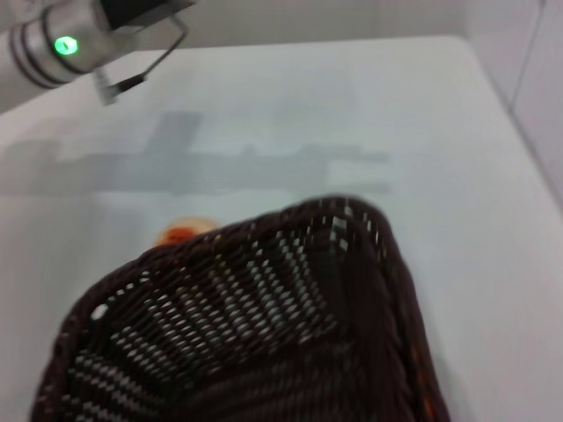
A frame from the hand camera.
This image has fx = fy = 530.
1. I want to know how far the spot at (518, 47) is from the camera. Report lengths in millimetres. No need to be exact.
531
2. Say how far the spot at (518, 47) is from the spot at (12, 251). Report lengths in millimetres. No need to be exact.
509
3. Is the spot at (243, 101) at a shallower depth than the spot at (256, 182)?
no
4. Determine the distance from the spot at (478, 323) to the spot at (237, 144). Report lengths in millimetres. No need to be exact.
300
